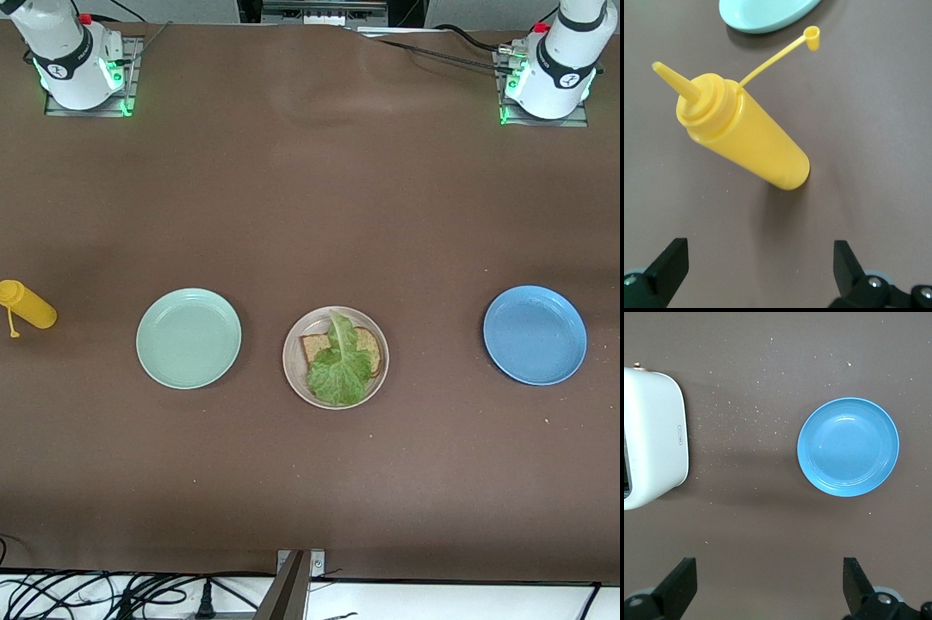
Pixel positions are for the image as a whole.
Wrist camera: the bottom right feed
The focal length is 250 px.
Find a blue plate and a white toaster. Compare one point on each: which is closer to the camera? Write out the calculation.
Blue plate: pixel (848, 446), depth ≈ 50.4 cm
White toaster: pixel (650, 434), depth ≈ 37.9 cm
Depths: 37.9 < 50.4
Closer to the camera: white toaster
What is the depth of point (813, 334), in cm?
46.3
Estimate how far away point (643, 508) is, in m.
0.57
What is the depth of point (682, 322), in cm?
46.8
